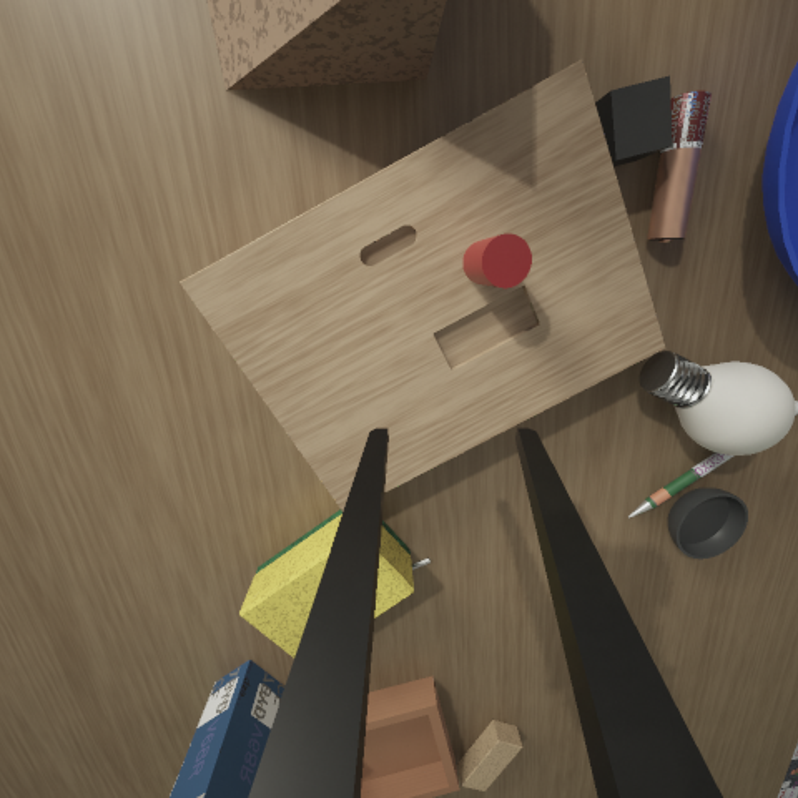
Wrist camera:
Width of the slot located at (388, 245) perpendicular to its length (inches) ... 0.3 inches
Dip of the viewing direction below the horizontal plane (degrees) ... 72°
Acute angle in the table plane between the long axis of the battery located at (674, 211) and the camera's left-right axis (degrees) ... 88°
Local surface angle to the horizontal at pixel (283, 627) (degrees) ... 0°
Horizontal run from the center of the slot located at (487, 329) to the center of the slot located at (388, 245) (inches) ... 2.4 inches
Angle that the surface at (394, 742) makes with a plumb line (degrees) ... 90°
